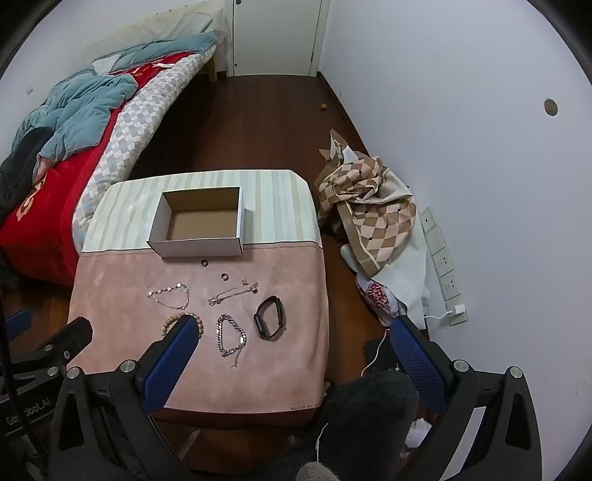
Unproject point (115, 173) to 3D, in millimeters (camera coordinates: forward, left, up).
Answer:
(527, 570, 248)

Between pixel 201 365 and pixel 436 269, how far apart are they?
807mm

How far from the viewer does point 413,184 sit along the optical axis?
0.846 m

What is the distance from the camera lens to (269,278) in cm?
43.1

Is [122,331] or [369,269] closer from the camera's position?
[122,331]

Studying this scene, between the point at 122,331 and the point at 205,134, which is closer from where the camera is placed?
the point at 122,331

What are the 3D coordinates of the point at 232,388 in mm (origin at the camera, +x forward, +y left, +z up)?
(331, 107, -236)

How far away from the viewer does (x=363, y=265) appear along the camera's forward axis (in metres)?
0.767

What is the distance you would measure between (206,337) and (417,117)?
3.369ft

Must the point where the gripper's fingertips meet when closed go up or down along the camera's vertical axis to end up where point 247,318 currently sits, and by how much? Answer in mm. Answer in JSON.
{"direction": "down", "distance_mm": 85}

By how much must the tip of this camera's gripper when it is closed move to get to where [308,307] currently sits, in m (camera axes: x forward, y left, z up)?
(0.284, -0.024, -0.068)

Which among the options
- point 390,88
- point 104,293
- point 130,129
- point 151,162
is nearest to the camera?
point 104,293

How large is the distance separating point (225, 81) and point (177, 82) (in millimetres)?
1162

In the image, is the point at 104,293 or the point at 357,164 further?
the point at 357,164

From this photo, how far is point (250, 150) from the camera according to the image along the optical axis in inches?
48.70

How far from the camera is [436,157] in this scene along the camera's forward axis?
2.203 feet

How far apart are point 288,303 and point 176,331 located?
0.334 metres

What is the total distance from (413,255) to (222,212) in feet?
2.266

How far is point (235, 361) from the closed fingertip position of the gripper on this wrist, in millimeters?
292

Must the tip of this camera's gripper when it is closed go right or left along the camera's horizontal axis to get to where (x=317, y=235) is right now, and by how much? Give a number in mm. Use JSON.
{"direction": "right", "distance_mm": 48}

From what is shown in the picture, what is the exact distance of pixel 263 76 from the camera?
71.68 inches

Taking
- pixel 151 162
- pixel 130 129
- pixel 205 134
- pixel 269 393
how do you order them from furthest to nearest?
1. pixel 205 134
2. pixel 151 162
3. pixel 130 129
4. pixel 269 393

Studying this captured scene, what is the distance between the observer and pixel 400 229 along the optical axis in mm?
763

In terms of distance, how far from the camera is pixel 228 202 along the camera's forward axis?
47.0cm

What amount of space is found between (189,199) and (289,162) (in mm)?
883

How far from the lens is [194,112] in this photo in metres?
1.419

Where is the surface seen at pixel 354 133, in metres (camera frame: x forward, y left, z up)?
(1.354, -0.401, 0.796)
